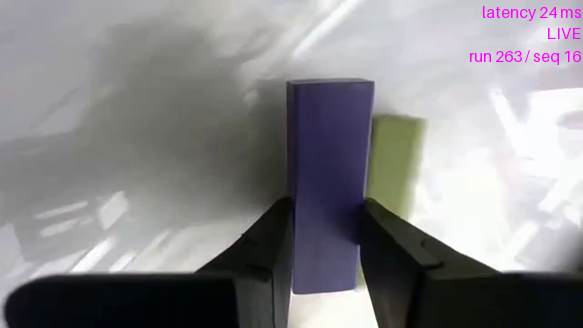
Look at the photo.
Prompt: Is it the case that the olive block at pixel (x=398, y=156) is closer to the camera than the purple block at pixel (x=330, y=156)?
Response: no

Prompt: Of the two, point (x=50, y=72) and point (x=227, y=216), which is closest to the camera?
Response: point (x=50, y=72)

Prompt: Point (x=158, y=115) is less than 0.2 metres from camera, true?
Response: yes

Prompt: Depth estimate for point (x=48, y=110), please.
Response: 0.081 metres

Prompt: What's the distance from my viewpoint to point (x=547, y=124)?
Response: 0.176 metres

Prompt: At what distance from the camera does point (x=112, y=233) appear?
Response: 0.096 metres

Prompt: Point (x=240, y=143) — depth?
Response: 0.105 metres

